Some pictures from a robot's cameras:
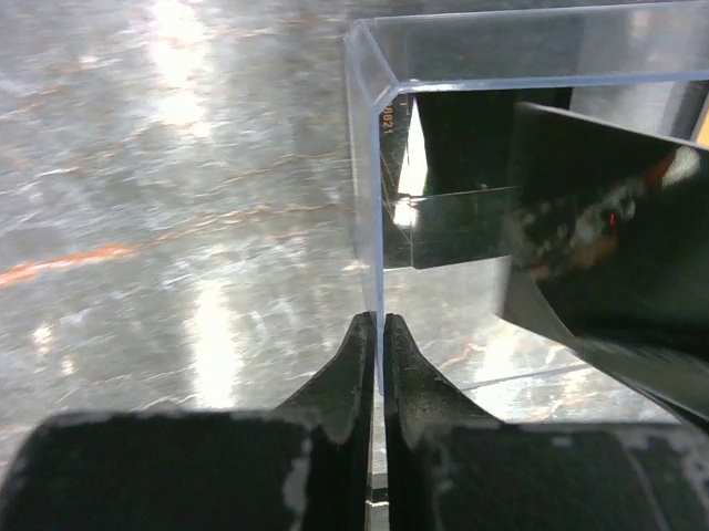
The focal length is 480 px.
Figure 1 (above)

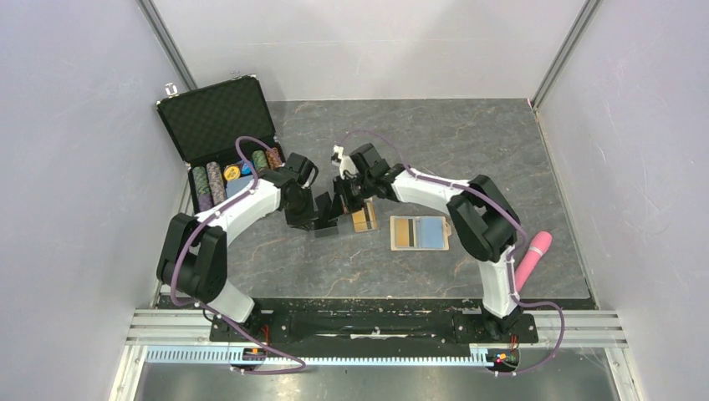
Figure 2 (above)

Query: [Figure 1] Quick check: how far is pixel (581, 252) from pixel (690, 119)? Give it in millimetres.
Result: 86 millimetres
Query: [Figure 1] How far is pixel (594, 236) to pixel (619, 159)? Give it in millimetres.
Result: 21 millimetres
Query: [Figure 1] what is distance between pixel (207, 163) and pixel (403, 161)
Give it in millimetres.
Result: 63 millimetres
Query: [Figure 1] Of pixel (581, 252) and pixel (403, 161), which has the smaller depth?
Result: pixel (581, 252)
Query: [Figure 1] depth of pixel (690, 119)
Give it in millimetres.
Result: 163 millimetres
